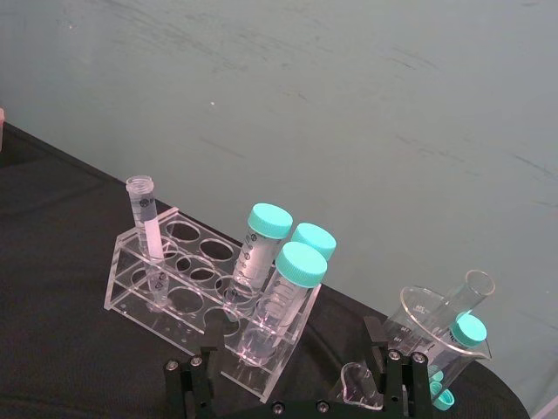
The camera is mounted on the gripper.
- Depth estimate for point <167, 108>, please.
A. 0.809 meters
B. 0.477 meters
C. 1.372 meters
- A
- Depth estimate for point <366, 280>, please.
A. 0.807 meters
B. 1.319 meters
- A
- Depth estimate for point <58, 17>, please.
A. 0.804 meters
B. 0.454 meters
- A
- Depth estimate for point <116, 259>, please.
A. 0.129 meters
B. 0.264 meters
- B
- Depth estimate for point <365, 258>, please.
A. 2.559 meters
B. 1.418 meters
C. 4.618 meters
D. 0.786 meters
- D
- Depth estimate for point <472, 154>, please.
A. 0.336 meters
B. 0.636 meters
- B
